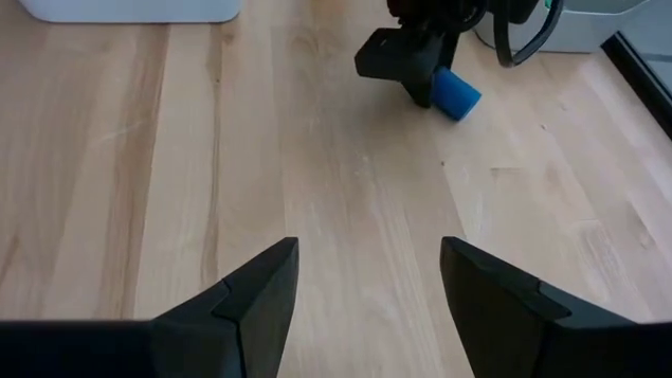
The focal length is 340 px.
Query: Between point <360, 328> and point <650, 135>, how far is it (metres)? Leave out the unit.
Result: 0.407
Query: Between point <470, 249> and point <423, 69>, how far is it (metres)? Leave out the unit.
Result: 0.174
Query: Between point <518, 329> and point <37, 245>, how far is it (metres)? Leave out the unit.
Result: 0.262
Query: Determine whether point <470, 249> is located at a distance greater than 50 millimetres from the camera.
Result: yes
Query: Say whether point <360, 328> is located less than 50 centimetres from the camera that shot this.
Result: yes
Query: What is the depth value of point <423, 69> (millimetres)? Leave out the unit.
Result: 234
